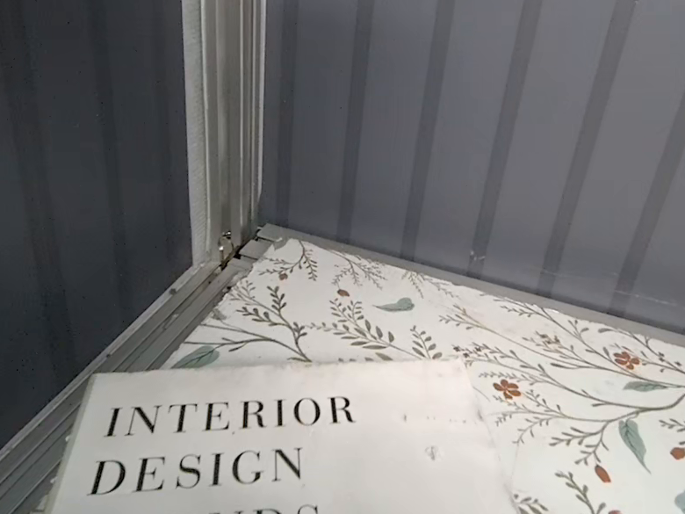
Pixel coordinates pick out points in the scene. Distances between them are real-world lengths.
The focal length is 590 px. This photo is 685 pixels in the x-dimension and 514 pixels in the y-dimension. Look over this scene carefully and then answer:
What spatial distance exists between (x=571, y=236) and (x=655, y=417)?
0.14m

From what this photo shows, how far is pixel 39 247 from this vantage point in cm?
34.3

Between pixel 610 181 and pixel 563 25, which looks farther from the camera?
pixel 610 181

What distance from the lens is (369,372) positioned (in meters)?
0.29

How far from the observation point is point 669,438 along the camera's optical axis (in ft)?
1.06

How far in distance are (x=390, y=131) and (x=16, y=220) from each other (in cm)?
25.4

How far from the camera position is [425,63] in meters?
0.42

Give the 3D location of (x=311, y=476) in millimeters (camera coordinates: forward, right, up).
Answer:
(240, -11, -81)

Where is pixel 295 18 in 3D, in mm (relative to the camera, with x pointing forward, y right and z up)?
(436, -33, 166)

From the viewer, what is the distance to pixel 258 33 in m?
0.45

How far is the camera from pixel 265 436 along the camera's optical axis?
0.26 m

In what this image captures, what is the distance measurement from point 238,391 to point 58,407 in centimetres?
16.1

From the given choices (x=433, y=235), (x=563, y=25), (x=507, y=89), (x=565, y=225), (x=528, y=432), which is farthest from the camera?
(x=433, y=235)

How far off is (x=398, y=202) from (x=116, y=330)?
0.742 feet

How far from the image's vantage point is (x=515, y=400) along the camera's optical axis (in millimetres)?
341

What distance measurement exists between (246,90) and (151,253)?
13.8 centimetres

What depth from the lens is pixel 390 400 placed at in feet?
0.90

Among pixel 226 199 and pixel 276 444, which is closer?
pixel 276 444

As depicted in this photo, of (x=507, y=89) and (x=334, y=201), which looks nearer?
(x=507, y=89)

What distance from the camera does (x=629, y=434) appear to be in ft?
1.07

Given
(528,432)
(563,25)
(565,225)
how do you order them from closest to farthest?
(528,432), (563,25), (565,225)

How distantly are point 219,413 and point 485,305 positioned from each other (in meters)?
0.22

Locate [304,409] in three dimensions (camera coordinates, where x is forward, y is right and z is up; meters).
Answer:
(0.267, -0.016, -0.063)
